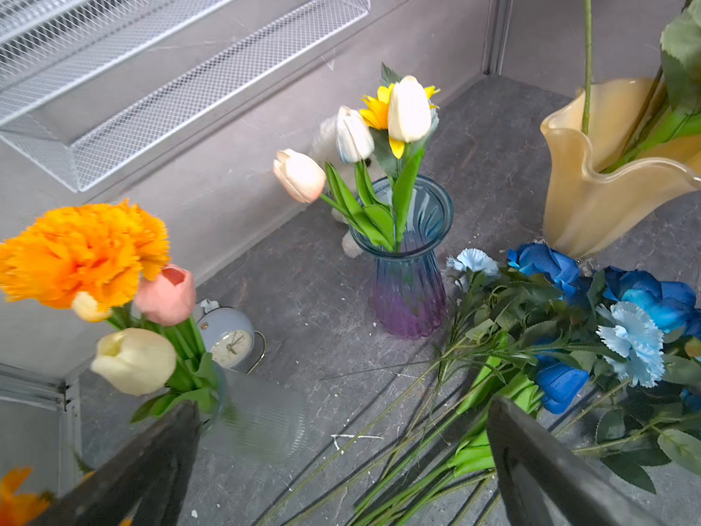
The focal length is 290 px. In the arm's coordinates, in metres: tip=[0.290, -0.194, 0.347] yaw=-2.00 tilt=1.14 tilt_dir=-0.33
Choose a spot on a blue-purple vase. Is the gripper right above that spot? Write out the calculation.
Blue-purple vase: pixel (408, 274)
Where the gripper would land: (406, 474)
Gap right in the picture ≈ 0.034 m
Gap up in the picture ≈ 0.163 m
Picture right, in the arm's axes = (cos(yaw), sin(yaw)) = (cos(-2.00), sin(-2.00)) = (-0.416, -0.909)
Picture up, in the arm's axes = (-sin(yaw), cos(yaw)) = (0.909, -0.416)
Move = gap right × picture right + gap up × picture up = 0.034 × (-0.416, -0.909) + 0.163 × (0.909, -0.416) = (0.134, -0.099) m
Target = tip + move = (0.290, -0.194) + (0.134, -0.099) = (0.424, -0.293) m
Distance to move = √(0.134² + (-0.099)²) = 0.167 m
Lined up (within 0.02 m)? 0.167 ≥ 0.02, so no
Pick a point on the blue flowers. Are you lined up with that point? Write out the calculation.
Blue flowers: pixel (632, 336)
Where the gripper would land: (406, 474)
Gap right in the picture ≈ 0.233 m
Gap up in the picture ≈ 0.091 m
Picture right, in the arm's axes = (cos(yaw), sin(yaw)) = (cos(-2.00), sin(-2.00)) = (-0.416, -0.909)
Picture up, in the arm's axes = (-sin(yaw), cos(yaw)) = (0.909, -0.416)
Move = gap right × picture right + gap up × picture up = 0.233 × (-0.416, -0.909) + 0.091 × (0.909, -0.416) = (-0.014, -0.250) m
Target = tip + move = (0.290, -0.194) + (-0.014, -0.250) = (0.276, -0.444) m
Distance to move = √((-0.014)² + (-0.250)²) = 0.250 m
Lined up (within 0.02 m)? 0.250 ≥ 0.02, so no
